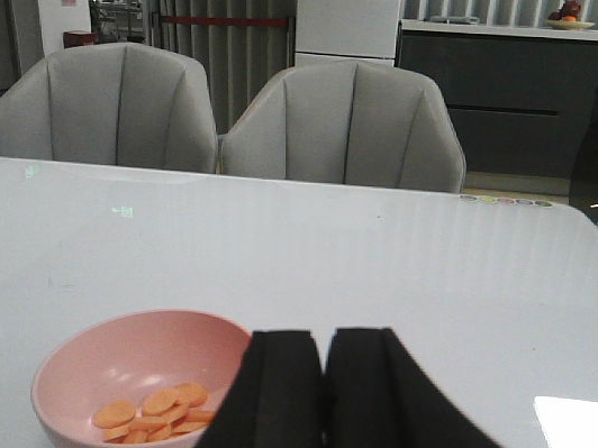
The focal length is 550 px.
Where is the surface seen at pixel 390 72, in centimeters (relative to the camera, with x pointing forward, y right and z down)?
(111.0, 18.6, -30.7)

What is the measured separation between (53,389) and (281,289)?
248mm

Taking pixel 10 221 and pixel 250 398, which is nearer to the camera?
pixel 250 398

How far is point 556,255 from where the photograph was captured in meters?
0.656

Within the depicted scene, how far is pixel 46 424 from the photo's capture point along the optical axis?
30.7 centimetres

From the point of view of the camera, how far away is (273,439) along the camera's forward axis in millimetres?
80

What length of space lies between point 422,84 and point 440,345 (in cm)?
72.2

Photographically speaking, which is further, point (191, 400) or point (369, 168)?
point (369, 168)

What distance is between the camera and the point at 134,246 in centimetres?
63.8

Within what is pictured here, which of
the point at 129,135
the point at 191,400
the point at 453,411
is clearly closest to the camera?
the point at 453,411

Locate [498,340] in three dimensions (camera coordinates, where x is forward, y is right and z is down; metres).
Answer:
(0.484, 0.176, 0.103)

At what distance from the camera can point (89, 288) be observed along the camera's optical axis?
54.4 centimetres

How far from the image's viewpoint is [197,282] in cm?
56.3

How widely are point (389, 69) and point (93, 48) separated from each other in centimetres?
61.7

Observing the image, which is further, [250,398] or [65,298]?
[65,298]

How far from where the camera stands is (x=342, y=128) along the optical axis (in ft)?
3.694

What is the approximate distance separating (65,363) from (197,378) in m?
0.092

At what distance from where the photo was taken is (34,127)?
113.3 cm

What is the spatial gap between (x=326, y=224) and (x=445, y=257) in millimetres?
163

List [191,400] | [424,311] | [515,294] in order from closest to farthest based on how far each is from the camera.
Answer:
1. [191,400]
2. [424,311]
3. [515,294]

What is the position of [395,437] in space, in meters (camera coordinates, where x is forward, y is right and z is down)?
(0.084, 0.015, 0.032)

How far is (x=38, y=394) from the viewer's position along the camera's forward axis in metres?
0.326

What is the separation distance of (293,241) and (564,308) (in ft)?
0.992
